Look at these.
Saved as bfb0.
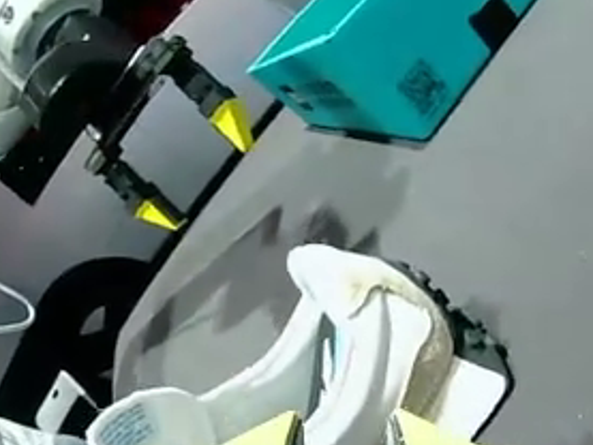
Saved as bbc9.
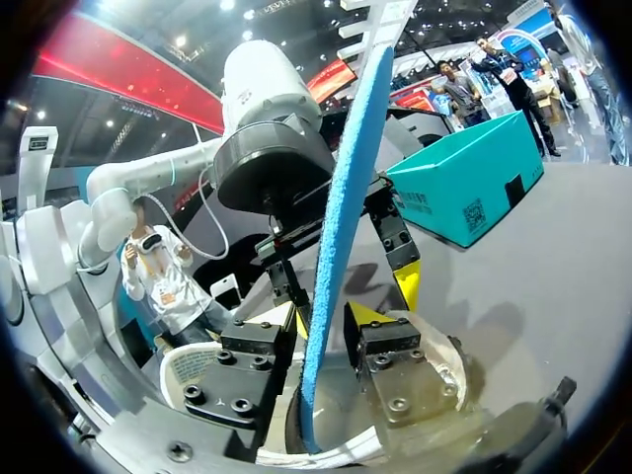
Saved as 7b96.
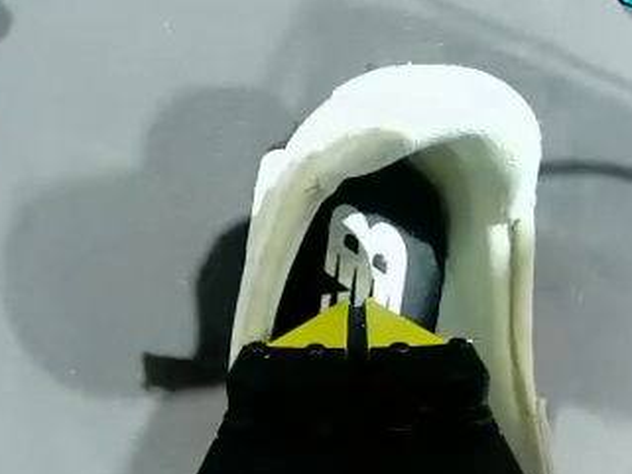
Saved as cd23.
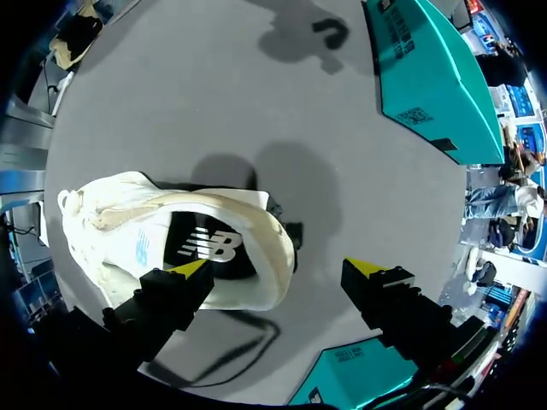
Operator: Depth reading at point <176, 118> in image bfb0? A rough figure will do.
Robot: 256cm
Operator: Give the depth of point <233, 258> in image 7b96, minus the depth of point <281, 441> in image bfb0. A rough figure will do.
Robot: 8cm
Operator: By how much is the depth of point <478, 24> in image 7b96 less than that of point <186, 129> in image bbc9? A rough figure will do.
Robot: 418cm
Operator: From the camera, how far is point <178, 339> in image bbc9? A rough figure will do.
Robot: 94cm
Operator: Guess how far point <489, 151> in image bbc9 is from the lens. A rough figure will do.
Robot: 24cm
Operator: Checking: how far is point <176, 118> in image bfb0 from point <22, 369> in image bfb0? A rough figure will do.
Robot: 175cm
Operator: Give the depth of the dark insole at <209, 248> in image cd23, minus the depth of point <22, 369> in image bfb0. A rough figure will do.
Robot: -210cm
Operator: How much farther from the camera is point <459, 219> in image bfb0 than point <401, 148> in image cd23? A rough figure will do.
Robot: 10cm
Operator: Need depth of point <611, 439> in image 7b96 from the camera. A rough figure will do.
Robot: 20cm
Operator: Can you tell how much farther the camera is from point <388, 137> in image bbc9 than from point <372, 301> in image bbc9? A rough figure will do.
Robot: 45cm
